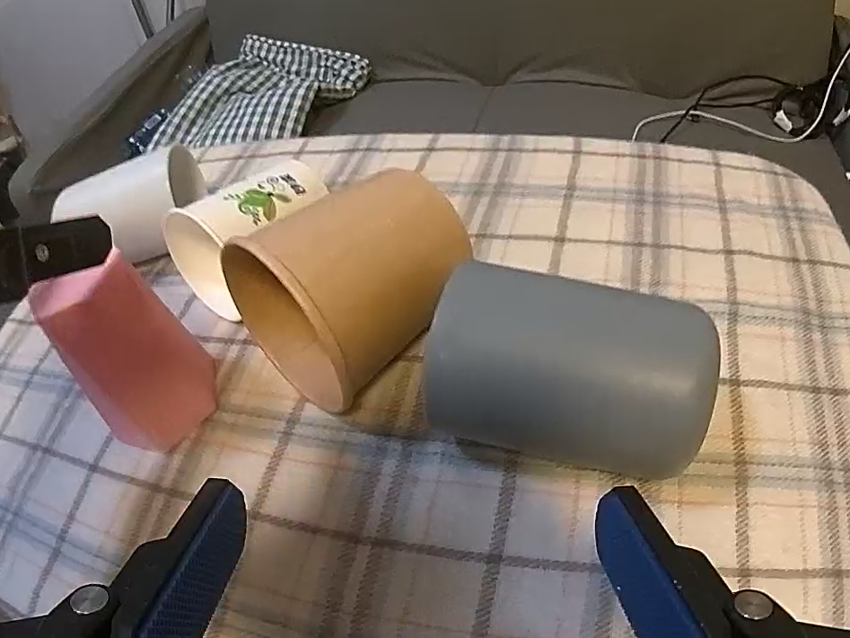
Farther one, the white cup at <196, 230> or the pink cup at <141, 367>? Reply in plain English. The white cup, it's more distant.
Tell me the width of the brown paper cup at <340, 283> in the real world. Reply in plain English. The brown paper cup at <340, 283>: about 2.9 inches.
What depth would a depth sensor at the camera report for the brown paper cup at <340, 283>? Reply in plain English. 8.0 inches from the camera.
